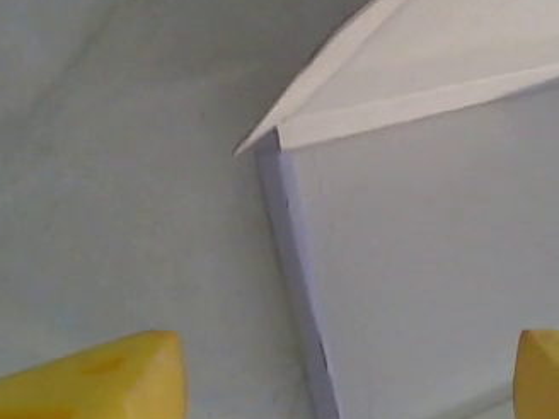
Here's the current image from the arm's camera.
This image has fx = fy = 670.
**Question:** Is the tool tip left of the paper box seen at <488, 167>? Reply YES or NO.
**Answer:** YES

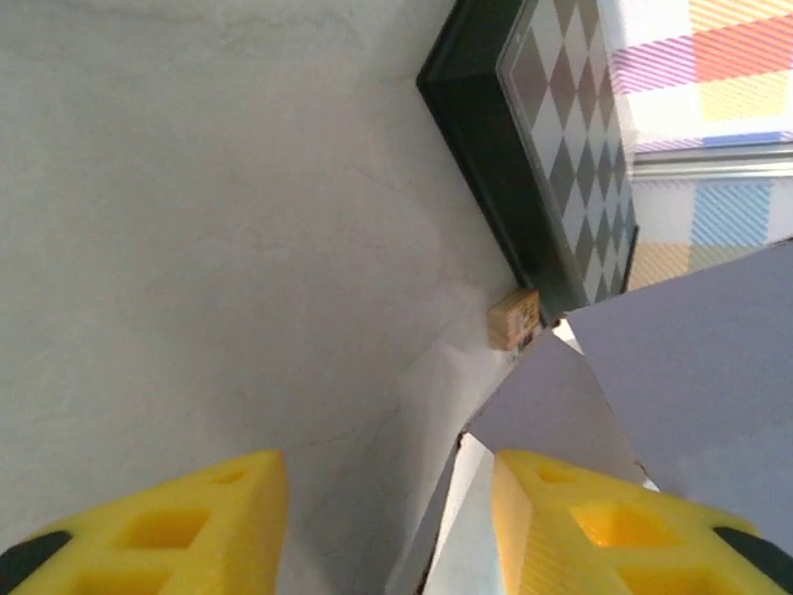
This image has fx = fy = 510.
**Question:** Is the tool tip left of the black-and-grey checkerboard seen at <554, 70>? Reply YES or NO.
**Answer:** YES

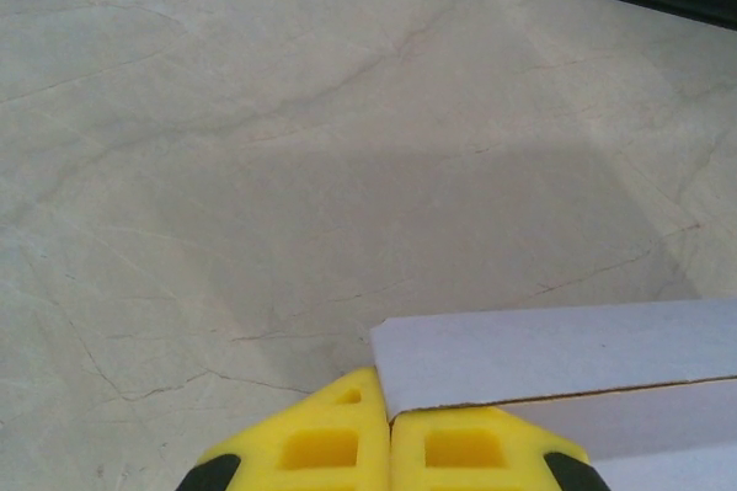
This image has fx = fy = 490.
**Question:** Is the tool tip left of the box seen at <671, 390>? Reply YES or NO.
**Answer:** YES

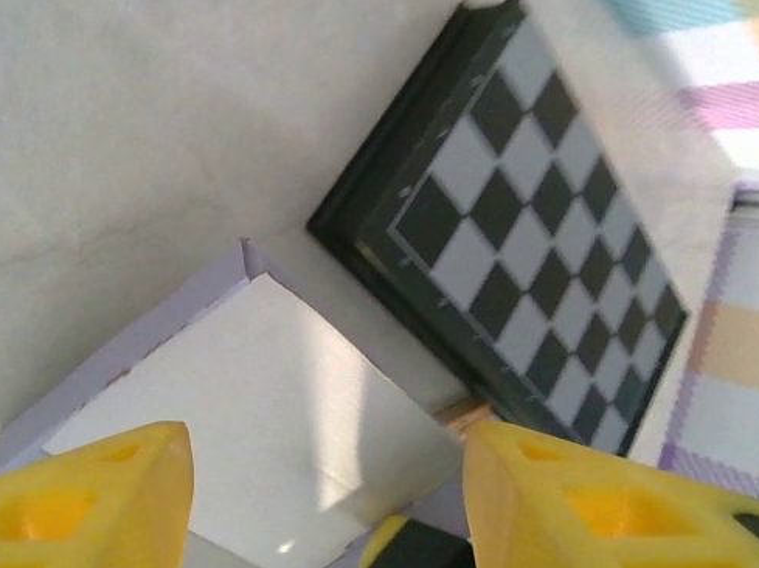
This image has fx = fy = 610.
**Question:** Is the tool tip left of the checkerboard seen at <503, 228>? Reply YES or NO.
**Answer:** YES

